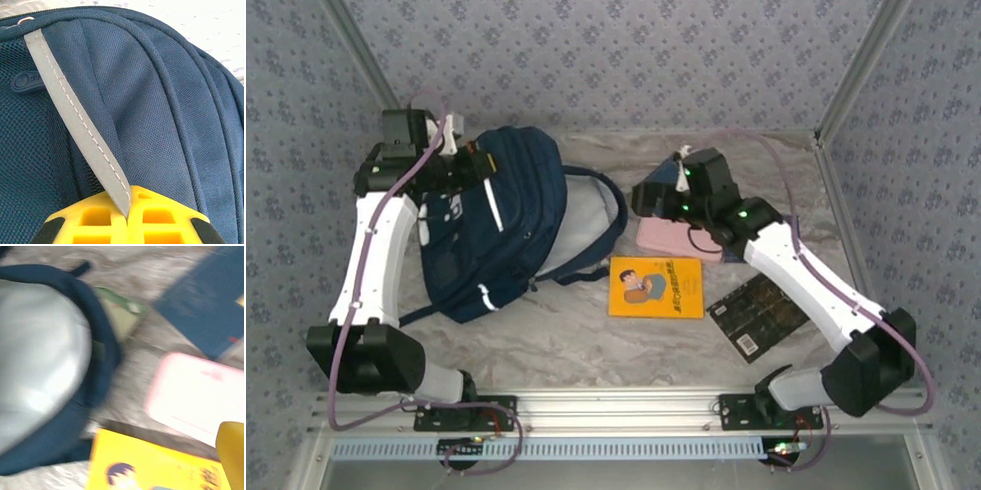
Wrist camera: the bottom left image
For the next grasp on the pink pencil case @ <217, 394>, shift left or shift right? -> right
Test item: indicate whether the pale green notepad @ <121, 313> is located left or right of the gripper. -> right
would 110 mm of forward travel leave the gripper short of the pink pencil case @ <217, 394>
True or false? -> true
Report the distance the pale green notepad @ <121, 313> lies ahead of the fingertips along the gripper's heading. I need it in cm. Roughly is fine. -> 30 cm
